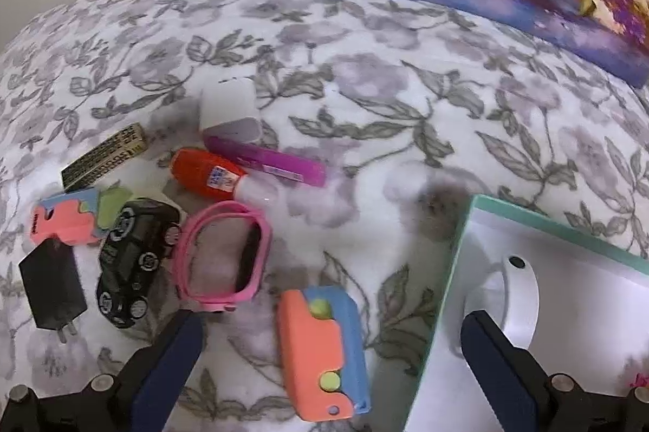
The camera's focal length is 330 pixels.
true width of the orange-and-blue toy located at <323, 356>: 4.3 cm.
